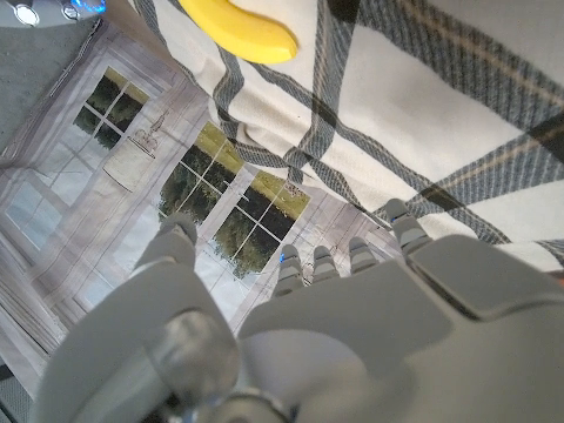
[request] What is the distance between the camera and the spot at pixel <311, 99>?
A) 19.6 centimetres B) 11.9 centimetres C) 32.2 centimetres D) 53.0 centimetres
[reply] C)
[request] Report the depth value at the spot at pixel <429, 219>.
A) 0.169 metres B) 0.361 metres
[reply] B)
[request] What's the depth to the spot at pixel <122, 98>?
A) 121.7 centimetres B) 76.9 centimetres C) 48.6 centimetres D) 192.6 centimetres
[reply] B)
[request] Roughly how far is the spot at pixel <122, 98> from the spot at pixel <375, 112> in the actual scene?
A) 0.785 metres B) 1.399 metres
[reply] A)
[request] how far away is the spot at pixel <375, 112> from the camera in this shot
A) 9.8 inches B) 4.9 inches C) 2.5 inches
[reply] A)
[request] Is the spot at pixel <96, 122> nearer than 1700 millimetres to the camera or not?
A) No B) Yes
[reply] B)
